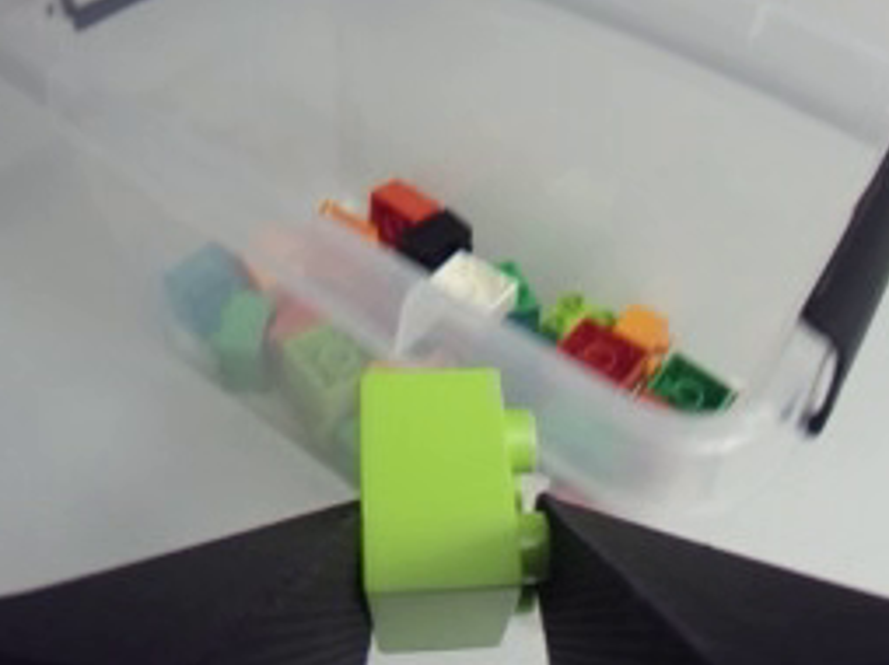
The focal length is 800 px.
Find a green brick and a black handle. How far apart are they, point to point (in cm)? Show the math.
Green brick: pixel (449, 533), depth ≈ 9.0 cm
Black handle: pixel (845, 295), depth ≈ 14.9 cm
Gap in the image plane ≈ 8.3 cm
Depth gap = 14.9 − 9.0 = 5.9 cm
Distance = √(gap in the image plane² + depth gap²) = √(8.3² + 5.9²) = 10.2 cm
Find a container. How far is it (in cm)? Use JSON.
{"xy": [677, 148], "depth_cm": 29.3}
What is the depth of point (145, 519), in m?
0.301
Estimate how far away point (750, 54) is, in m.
0.256
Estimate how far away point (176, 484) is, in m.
0.313
